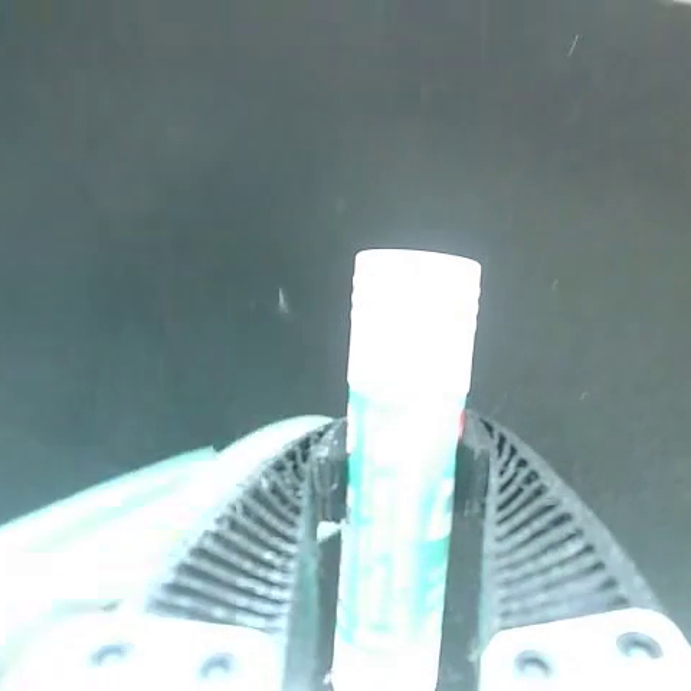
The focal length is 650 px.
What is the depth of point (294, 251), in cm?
33.0
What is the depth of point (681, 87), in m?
0.315
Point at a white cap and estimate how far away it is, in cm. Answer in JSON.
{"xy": [415, 298], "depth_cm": 11.9}
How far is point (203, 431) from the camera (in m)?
0.314
